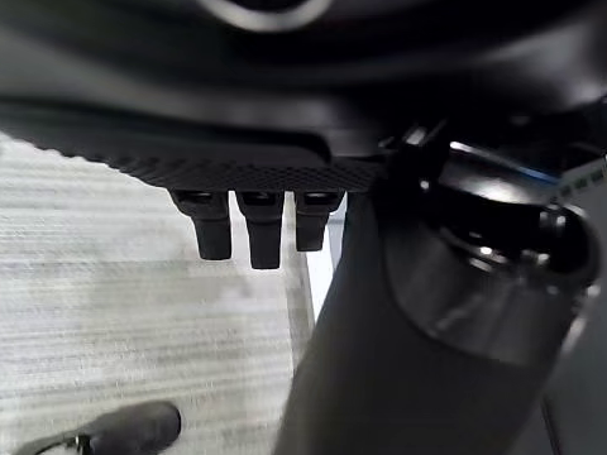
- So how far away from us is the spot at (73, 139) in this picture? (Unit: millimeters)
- Its depth is about 68 mm.
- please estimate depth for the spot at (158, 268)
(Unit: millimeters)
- 618 mm.
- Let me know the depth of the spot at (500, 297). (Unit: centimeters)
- Roughly 6.5 cm from the viewpoint.
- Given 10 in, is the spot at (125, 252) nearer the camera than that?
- nope
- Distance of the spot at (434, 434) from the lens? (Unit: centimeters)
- That's 8.1 cm.
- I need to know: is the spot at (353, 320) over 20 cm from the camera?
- nope
